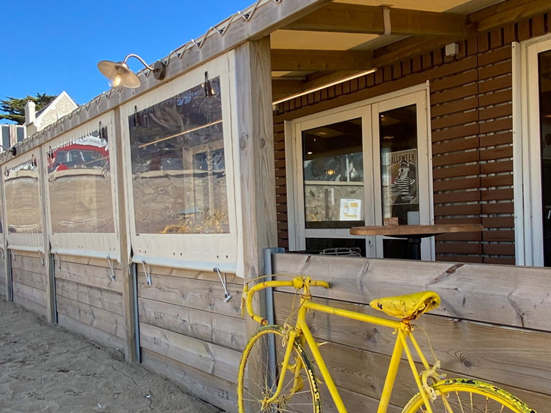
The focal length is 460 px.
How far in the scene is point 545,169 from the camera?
3149mm

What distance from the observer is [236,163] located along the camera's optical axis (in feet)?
8.72

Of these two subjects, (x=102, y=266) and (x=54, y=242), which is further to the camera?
(x=54, y=242)

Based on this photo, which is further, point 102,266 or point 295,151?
point 295,151

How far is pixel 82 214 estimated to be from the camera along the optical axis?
15.4ft

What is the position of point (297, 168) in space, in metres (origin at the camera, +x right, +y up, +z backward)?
(0.24, 0.42, -5.20)

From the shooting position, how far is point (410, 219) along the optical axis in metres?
4.03

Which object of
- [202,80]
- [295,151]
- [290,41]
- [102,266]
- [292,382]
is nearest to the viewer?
[292,382]

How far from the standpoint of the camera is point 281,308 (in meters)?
2.51

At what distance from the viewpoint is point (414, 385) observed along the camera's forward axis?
183cm

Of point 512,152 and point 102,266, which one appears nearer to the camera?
point 512,152

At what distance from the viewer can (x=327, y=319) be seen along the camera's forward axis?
225 centimetres

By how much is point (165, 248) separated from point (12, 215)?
482cm

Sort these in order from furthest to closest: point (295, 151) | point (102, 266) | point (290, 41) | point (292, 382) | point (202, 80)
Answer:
point (295, 151) → point (102, 266) → point (290, 41) → point (202, 80) → point (292, 382)

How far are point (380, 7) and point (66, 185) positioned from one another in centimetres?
377

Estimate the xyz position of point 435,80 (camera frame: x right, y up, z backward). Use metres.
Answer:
(1.31, 1.03, -3.79)

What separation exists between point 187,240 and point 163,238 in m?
0.37

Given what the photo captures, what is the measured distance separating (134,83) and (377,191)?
2.33 metres

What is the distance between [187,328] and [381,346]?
5.72 feet

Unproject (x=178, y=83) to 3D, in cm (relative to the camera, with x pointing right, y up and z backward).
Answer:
(-66, 84, -314)

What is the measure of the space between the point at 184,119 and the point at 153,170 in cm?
60

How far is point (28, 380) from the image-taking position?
374cm

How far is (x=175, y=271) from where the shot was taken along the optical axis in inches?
133
